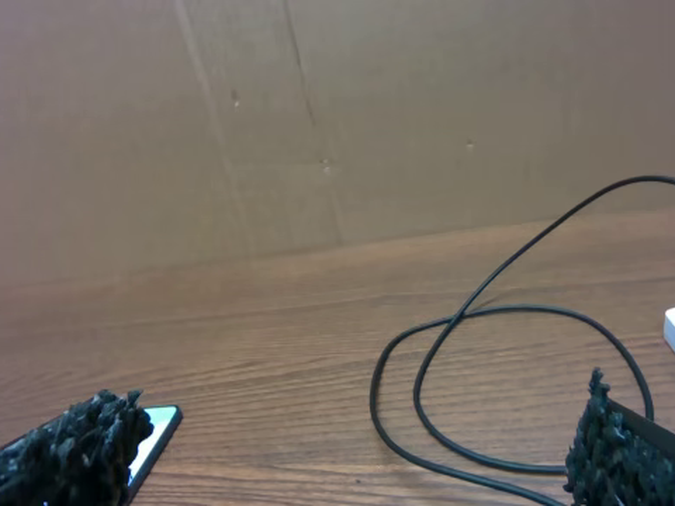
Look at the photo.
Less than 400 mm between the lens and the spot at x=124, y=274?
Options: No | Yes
No
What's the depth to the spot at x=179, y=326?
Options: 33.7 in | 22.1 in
22.1 in
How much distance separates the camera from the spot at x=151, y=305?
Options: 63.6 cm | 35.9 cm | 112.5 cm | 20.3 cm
63.6 cm
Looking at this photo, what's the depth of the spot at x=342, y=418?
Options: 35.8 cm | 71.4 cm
35.8 cm
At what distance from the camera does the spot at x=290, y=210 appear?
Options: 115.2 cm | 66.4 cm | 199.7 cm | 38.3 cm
66.4 cm
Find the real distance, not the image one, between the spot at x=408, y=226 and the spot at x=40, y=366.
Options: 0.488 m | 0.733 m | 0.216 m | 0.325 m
0.488 m
